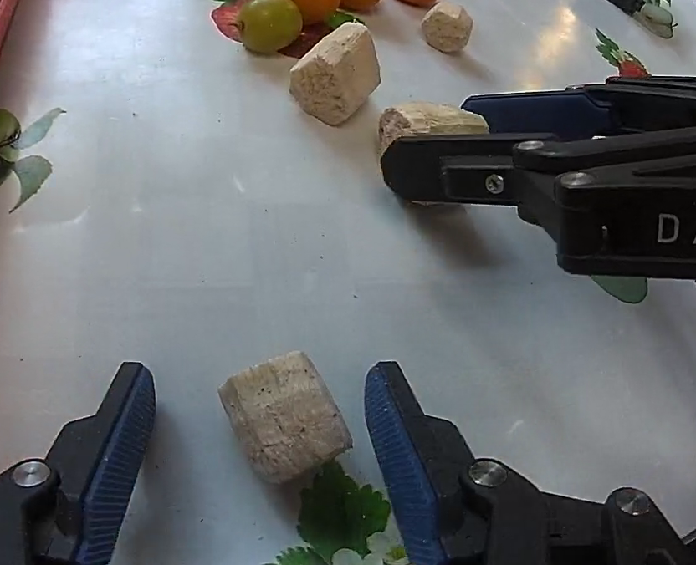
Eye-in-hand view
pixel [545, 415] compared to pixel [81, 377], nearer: pixel [81, 377]
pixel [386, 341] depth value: 15.1 centimeters
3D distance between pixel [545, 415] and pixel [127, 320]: 13.0 centimeters
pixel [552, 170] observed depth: 10.9 centimeters
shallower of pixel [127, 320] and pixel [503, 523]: pixel [503, 523]
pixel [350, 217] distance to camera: 17.0 centimeters
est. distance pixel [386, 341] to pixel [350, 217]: 4.4 centimeters
